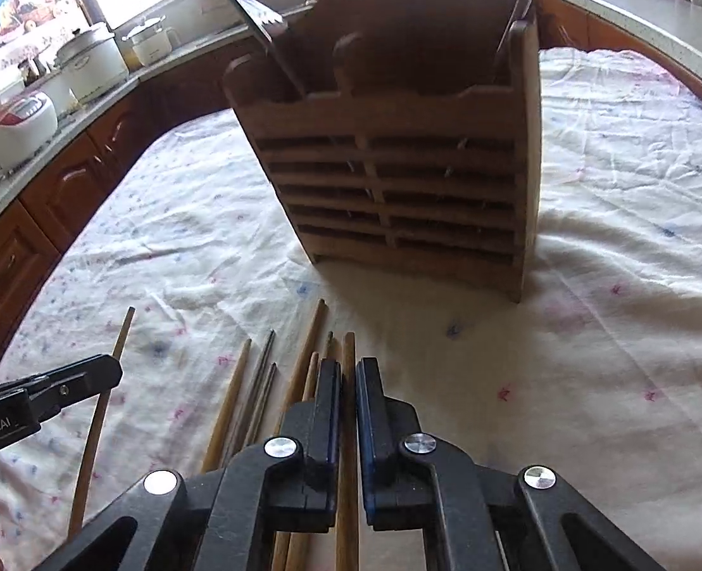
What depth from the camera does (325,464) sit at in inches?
2.94

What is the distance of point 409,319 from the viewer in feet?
0.632

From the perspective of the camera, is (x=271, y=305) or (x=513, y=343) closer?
(x=513, y=343)

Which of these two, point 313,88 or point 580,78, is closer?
point 313,88

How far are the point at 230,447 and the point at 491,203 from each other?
0.160 metres

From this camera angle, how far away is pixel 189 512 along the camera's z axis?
6.2cm

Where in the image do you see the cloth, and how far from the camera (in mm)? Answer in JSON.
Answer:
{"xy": [192, 367], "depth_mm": 208}

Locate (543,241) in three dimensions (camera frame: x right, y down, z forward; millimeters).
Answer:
(108, -24, 199)

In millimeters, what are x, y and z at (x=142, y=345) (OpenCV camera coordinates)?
(-139, 41, 232)

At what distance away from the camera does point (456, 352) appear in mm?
173

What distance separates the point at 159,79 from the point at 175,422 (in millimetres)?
1506

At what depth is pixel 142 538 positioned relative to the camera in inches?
1.94

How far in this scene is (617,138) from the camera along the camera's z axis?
0.239m

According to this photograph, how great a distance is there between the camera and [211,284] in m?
0.253

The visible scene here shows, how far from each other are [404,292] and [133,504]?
168mm

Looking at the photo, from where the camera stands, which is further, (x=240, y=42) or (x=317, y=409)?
(x=240, y=42)

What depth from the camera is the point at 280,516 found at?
0.066 m

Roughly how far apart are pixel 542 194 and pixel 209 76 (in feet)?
4.726
